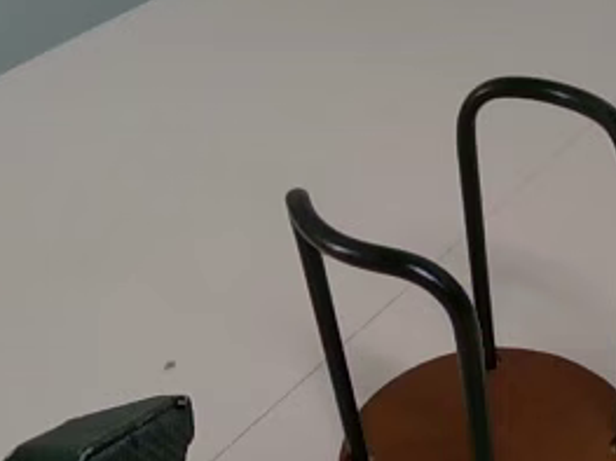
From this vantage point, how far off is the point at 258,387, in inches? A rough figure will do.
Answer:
14 in.
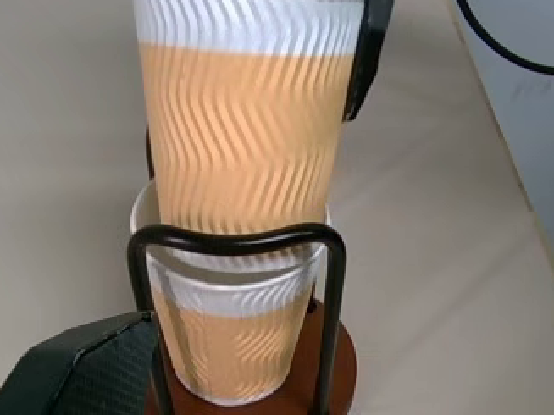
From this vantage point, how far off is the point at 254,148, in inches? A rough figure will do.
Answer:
8 in.
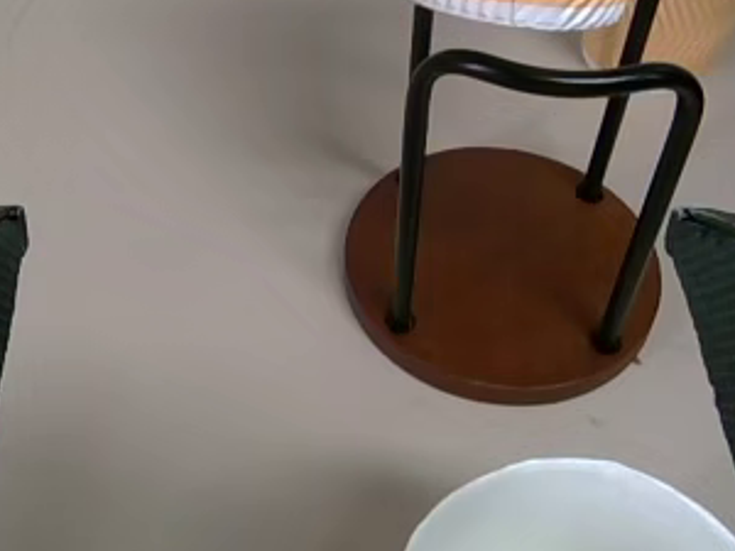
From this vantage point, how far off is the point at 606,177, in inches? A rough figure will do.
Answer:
14 in.
